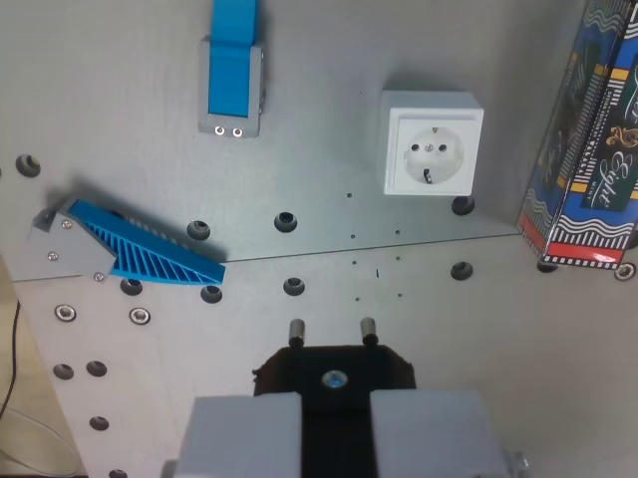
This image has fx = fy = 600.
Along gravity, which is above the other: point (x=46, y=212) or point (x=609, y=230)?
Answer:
Point (x=609, y=230)
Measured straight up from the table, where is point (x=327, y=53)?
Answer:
About 0.0 cm
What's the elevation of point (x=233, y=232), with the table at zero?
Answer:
About 0.0 cm
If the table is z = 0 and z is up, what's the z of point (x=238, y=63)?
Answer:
About 3.9 cm
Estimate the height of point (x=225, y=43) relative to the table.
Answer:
About 3.5 cm
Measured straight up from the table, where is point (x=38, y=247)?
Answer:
About 3.8 cm
